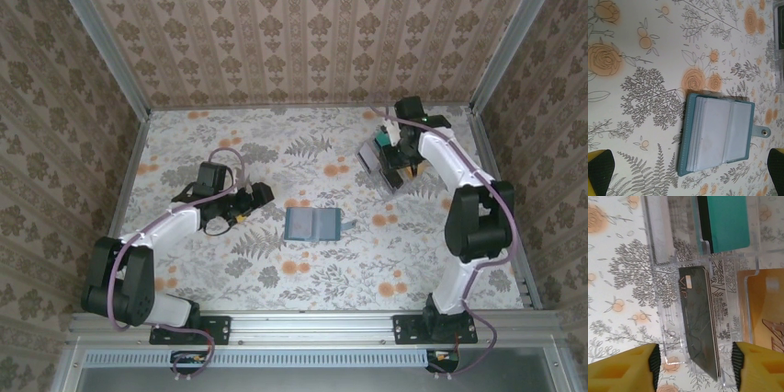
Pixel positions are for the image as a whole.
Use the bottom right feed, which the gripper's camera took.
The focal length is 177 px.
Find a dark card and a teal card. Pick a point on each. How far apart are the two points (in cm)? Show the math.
Dark card: at (699, 315), depth ≈ 14.1 cm
Teal card: at (726, 211), depth ≈ 12.3 cm
Difference in the image plane ≈ 7.8 cm
Depth difference = 14.1 - 12.3 = 1.8 cm
Total distance = √(difference in the image plane² + depth difference²) = √(7.8² + 1.8²) = 8.0 cm
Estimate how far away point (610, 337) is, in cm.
20.2
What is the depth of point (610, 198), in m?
0.19
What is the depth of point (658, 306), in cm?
20.1
